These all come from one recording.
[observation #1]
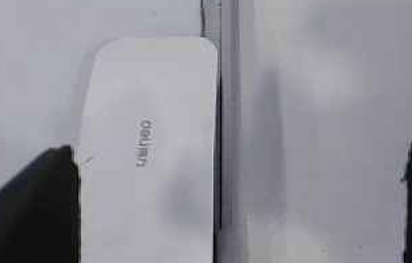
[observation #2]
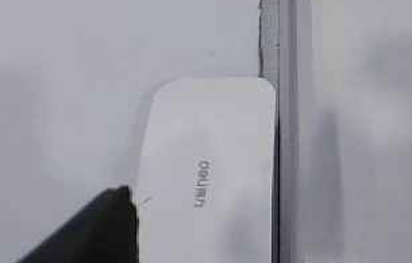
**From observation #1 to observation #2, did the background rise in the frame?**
no

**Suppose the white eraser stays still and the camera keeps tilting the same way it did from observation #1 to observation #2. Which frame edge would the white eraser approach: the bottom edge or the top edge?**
the bottom edge

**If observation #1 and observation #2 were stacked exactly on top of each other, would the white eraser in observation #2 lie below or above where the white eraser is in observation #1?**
below

